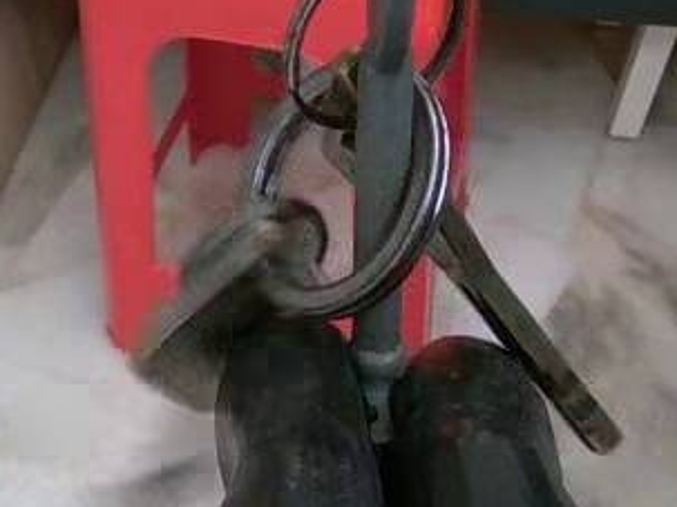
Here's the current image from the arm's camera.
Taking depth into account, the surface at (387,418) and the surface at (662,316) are 96.2 cm apart.
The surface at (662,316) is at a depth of 98.3 cm.
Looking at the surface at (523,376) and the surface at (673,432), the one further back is the surface at (673,432).
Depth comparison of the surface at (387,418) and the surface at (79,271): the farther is the surface at (79,271).
